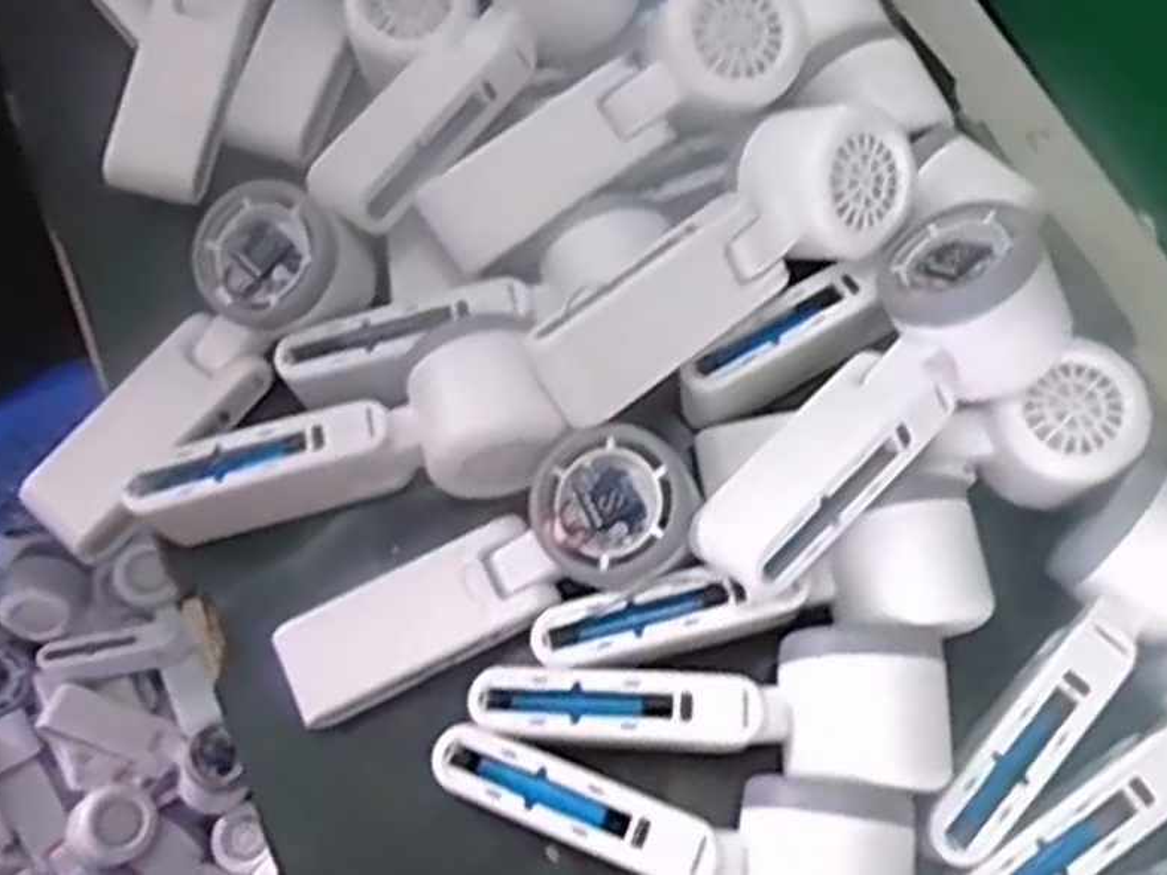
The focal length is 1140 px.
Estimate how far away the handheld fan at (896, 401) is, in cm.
41.6
